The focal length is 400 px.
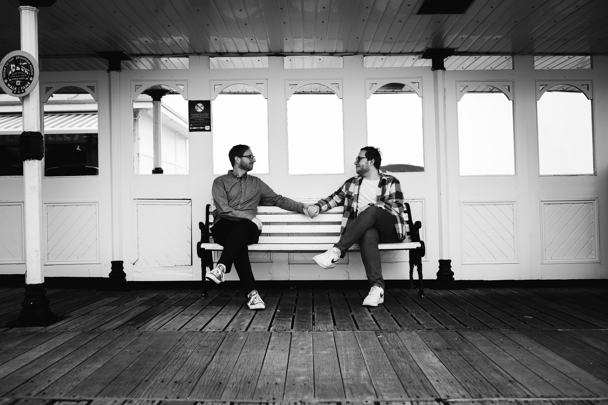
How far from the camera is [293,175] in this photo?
15.8 ft

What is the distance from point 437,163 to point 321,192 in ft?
4.62

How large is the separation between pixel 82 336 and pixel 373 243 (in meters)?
2.53

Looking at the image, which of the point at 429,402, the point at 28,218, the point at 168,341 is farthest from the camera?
the point at 28,218

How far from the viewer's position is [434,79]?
15.9 ft

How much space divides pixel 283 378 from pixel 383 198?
255cm

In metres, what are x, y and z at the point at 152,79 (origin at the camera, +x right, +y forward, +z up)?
(-1.82, 4.88, 1.48)

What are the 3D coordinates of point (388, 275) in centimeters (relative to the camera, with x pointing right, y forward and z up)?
(99, 477, -86)

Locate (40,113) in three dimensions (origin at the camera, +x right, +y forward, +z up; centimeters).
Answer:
(-321, 493, 109)

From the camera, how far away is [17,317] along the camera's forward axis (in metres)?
3.38

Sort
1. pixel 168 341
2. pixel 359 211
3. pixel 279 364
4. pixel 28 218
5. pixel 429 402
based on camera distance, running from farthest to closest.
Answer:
1. pixel 359 211
2. pixel 28 218
3. pixel 168 341
4. pixel 279 364
5. pixel 429 402

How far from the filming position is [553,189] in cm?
482

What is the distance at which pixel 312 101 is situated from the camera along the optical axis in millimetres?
4918

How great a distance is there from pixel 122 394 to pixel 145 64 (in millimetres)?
4213

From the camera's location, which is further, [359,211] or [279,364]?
[359,211]

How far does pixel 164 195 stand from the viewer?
15.8 feet

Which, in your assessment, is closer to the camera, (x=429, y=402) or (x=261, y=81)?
(x=429, y=402)

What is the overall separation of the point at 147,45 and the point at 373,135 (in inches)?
109

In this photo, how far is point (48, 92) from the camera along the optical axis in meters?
4.93

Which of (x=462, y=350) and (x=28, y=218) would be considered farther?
(x=28, y=218)

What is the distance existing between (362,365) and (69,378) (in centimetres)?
154

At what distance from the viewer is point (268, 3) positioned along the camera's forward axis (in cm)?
367

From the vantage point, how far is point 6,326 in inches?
121
